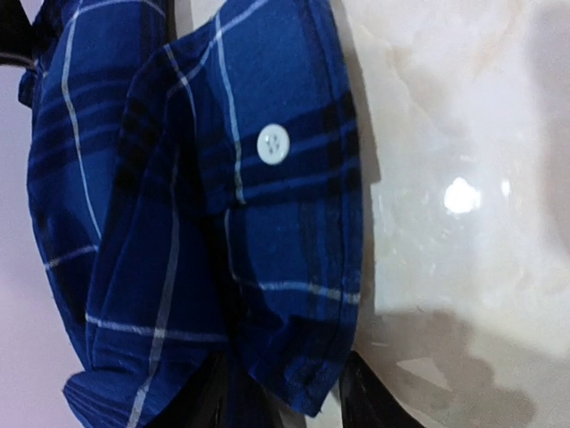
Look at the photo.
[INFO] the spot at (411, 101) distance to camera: 6.8 cm
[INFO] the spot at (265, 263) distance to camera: 9.6 cm
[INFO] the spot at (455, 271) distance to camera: 6.6 cm
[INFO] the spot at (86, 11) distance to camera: 10.5 cm
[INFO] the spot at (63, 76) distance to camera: 11.0 cm
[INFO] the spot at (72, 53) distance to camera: 10.9 cm
